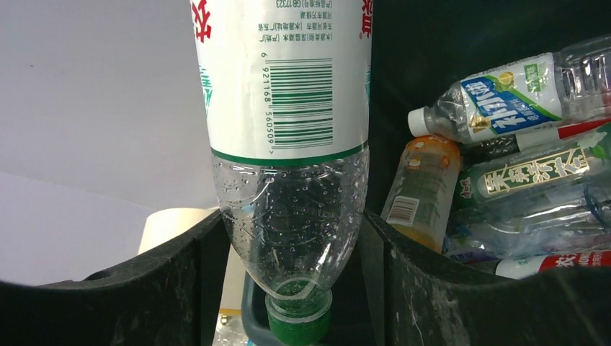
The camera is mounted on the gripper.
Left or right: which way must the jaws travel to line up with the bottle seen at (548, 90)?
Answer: My answer: right.
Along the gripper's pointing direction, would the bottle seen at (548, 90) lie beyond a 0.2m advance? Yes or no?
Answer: no
